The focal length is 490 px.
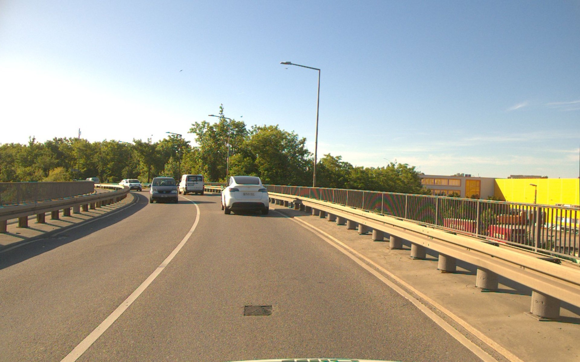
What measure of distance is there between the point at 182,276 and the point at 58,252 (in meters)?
3.92

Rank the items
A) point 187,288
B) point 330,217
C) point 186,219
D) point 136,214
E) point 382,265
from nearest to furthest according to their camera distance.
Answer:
point 187,288, point 382,265, point 330,217, point 186,219, point 136,214

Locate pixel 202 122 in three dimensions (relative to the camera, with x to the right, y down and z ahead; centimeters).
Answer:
(-1352, -782, 7118)

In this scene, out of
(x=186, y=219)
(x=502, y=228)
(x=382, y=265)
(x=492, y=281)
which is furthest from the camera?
(x=186, y=219)

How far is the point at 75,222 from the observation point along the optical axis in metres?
15.9

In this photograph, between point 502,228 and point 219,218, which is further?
point 219,218

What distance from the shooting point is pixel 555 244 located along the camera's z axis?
946cm

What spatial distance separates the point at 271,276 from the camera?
760 cm

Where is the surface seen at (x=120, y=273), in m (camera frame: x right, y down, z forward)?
(-2.82, 1.48, 7.88)

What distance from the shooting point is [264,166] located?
60.7 meters

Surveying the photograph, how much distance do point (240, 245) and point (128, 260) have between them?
2.77 metres

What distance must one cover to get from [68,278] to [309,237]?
663cm

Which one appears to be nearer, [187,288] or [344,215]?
[187,288]

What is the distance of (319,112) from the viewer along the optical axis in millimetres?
32171

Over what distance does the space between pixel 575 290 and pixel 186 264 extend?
20.6 ft

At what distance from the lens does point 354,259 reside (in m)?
9.27

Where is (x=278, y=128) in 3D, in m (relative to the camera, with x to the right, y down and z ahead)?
(-2.10, -6.18, 64.23)

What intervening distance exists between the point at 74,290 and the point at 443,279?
17.0ft

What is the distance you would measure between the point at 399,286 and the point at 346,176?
206 ft

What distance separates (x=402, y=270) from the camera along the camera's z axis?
26.0ft

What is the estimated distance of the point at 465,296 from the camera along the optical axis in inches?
238

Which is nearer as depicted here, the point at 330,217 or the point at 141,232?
the point at 141,232

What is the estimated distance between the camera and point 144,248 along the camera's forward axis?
10841 millimetres
